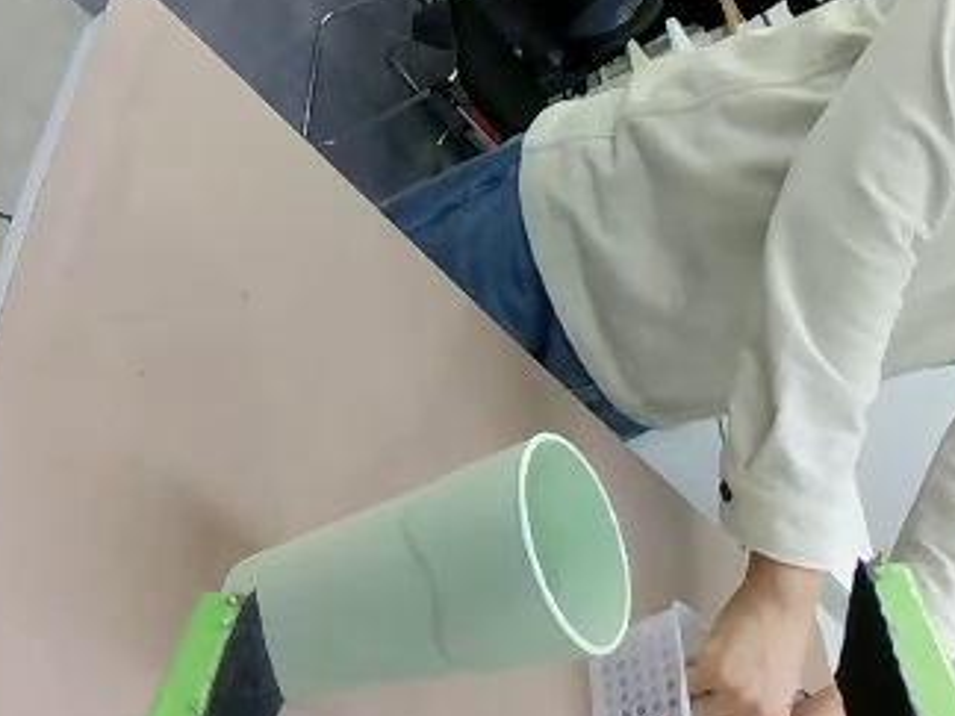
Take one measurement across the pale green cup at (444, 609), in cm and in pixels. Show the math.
Real span ≈ 7.3 cm
Edge pixels: (397, 498), (471, 671)
Span in the image = √((471 − 397)² + (671 − 498)²) = 188 px
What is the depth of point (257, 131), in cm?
60.5
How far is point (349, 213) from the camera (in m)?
0.667
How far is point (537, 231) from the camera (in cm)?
90.9
